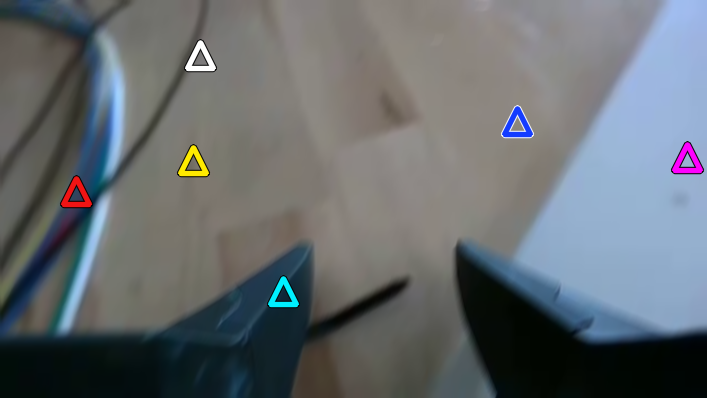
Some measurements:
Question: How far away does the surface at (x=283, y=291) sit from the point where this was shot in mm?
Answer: The depth is 73 mm.

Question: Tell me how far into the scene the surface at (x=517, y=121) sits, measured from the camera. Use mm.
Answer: Close to 139 mm.

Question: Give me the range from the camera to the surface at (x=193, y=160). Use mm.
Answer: I'd estimate 145 mm.

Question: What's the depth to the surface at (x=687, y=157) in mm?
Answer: Depth: 124 mm.

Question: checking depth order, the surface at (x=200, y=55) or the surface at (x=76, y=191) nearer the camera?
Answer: The surface at (x=76, y=191) is closer to the camera.

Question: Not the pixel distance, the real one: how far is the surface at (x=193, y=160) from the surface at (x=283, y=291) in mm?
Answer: Straight line: 95 mm.

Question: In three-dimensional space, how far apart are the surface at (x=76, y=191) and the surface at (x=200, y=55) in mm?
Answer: ~82 mm

